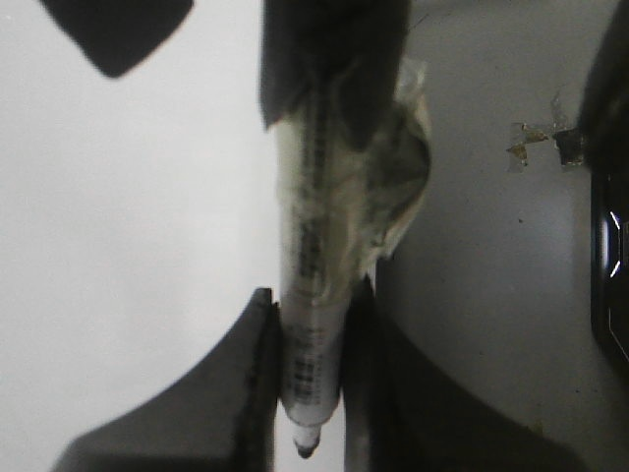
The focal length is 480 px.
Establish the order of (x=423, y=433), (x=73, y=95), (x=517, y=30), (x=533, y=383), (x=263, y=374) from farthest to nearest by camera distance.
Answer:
(x=517, y=30) → (x=533, y=383) → (x=73, y=95) → (x=263, y=374) → (x=423, y=433)

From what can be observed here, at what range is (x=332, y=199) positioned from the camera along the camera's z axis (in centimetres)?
8.1

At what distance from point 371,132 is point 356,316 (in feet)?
0.145

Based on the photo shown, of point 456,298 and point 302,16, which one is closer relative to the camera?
point 302,16

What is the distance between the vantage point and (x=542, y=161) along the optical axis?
94.3cm

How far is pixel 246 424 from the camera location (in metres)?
0.061

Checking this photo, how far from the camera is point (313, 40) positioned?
0.064m

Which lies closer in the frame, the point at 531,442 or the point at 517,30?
the point at 531,442

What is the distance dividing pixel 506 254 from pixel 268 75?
97.0 cm

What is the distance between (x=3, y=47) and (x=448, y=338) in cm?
90.2

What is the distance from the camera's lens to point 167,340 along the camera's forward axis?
313mm

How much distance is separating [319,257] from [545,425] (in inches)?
38.96

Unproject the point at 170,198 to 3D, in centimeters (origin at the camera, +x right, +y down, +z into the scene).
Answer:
(-10.0, -1.1, 33.2)

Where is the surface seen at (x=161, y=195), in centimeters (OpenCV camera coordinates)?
(-10.5, -1.3, 33.1)

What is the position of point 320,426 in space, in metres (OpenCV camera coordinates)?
(0.001, 0.050, 0.113)

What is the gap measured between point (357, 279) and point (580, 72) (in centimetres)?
100.7

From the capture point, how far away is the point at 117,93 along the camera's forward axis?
332 mm

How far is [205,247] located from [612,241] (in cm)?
77.4

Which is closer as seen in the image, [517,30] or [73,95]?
[73,95]

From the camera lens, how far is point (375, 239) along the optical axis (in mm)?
92

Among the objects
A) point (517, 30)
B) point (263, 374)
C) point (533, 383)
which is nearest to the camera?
point (263, 374)

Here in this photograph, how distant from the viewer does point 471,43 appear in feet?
3.358

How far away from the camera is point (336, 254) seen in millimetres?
89
